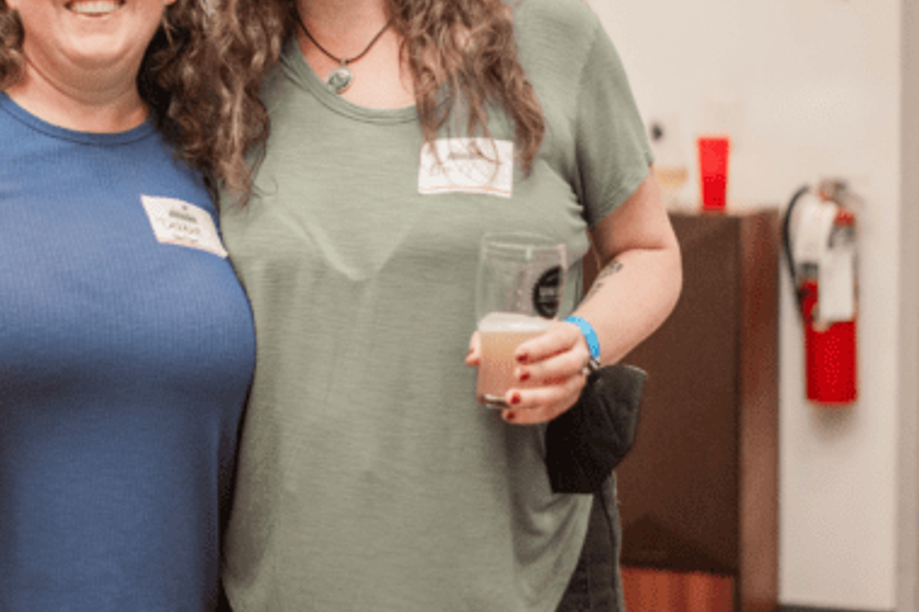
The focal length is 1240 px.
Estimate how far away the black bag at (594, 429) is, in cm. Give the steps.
Opposite edges: (643, 370), (552, 491)
Real size ~ 18.3 cm
Size in pixels = sqrt((643 - 552)**2 + (491 - 370)**2) = 151 px
Depth = focal length * real size / size in pixels = 1240 * 18.3 / 151 = 150.3 cm
